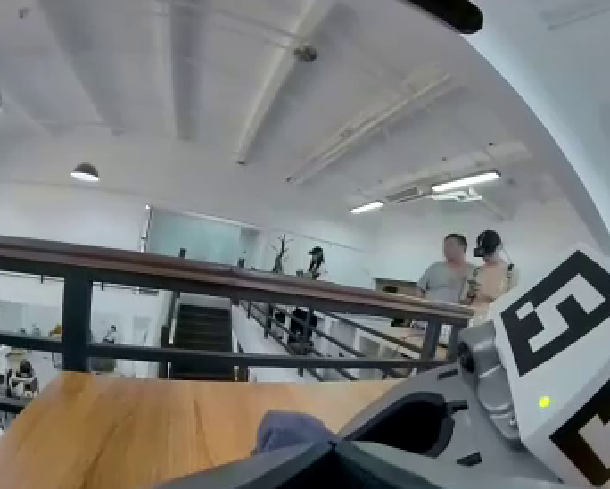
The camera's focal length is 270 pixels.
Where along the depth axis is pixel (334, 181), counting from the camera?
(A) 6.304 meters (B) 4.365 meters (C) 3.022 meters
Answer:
(A)
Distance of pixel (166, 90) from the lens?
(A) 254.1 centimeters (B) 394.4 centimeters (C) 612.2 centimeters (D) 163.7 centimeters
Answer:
(B)
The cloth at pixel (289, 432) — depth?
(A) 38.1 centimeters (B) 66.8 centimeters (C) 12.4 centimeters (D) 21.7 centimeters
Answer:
(C)
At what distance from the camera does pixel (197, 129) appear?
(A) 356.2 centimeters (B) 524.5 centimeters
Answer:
(B)
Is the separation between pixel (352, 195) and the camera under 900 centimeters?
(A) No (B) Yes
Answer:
(B)
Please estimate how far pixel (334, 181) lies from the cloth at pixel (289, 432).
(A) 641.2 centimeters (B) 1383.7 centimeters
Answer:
(A)
